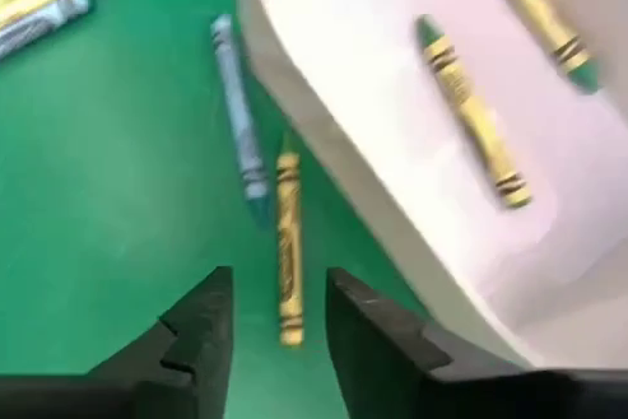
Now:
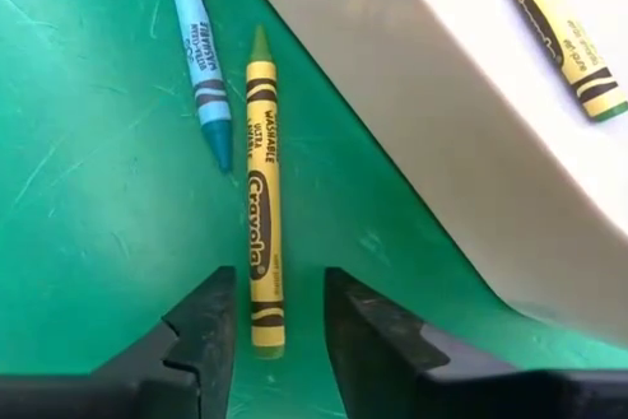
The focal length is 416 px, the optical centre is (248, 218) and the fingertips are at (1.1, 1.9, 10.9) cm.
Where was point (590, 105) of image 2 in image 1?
[506, 198]
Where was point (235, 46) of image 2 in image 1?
[269, 145]
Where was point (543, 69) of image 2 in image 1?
[475, 173]
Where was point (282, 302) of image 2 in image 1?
[301, 315]
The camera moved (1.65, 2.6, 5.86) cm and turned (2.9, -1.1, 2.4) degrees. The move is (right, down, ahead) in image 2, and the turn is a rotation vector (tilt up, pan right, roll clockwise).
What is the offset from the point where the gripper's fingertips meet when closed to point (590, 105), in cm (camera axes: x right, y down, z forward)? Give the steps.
Same point in image 1: (506, 198)
Lens distortion: small
Without the rotation = (506, 198) rotated by (-2.9, 1.1, -2.4) degrees = (516, 208)
Parallax in y = 208 - 105 = 103 px
Pixels from centre = 208 - 218 = -10 px
Depth = (focal length × move down - pixels from centre × move ahead) / parallax = (416 × 2.6 - (-10) × 5.86) / 103 = (1081.6 - (-58.6)) / 103 = 1140.2 / 103 = 11.1 cm
Right of the camera ≈ 9.3 cm
Down from the camera ≈ -3.1 cm
From the fingertips = (right, down, depth) - fingertips = (9.3, -3.1, 11.1) - (1.1, 1.9, 10.9) = (8.2, -5.0, 0.2) cm
If I closed now, would that point be between the fingertips? no
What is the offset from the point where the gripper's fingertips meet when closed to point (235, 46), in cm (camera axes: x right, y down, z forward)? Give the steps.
Same point in image 1: (269, 145)
Lens distortion: small
Without the rotation = (269, 145) rotated by (-2.9, 1.1, -2.4) degrees = (274, 165)
Parallax in y = 165 - 46 = 119 px
Pixels from centre = 165 - 218 = -53 px
Depth = (focal length × move down - pixels from centre × move ahead) / parallax = (416 × 2.6 - (-53) × 5.86) / 119 = (1081.6 - (-310.58)) / 119 = 1392.18 / 119 = 11.7 cm
Right of the camera = (x - centre x) × depth / focal length = (235 - 248) × 11.7 / 416 = -0.4 cm
Down from the camera = (y - centre y) × depth / focal length = (46 - 218) × 11.7 / 416 = -4.8 cm
From the fingertips = (right, down, depth) - fingertips = (-0.4, -4.8, 11.7) - (1.1, 1.9, 10.9) = (-1.5, -6.7, 0.8) cm
If I closed now, would that point be between the fingertips? no
